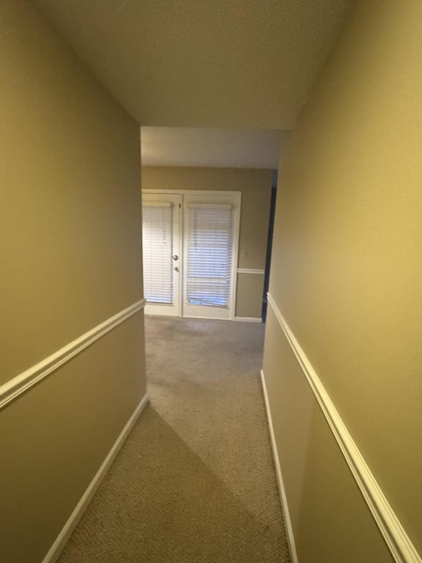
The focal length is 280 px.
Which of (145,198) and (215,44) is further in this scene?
(145,198)

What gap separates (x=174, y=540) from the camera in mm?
1260

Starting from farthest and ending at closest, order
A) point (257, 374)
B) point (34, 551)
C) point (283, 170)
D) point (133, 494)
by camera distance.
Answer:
point (257, 374), point (283, 170), point (133, 494), point (34, 551)

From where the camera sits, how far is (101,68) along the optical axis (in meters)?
1.41

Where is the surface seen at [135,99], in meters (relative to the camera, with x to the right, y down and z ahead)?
(-0.43, -1.02, 1.70)

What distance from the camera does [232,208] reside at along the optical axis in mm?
4333

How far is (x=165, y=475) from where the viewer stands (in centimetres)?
163

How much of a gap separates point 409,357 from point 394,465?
24 cm

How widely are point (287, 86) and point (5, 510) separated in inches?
85.8

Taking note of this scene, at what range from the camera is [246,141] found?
2.95m

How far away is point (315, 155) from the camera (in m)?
1.41

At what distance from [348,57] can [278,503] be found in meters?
2.08

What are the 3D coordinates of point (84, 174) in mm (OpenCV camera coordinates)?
(-598, -493, 1381)

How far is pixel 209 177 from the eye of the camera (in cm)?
430

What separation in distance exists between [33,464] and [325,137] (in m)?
1.79

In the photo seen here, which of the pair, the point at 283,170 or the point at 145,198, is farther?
the point at 145,198

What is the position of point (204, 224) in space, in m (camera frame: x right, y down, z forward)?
(-0.10, -0.85, 4.43)

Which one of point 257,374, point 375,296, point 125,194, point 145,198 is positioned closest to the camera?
point 375,296

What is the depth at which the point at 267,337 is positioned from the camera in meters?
2.56

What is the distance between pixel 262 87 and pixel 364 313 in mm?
1345

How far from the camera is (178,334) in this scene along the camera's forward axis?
157 inches

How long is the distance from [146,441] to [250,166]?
3604 millimetres

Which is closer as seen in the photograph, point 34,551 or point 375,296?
point 375,296
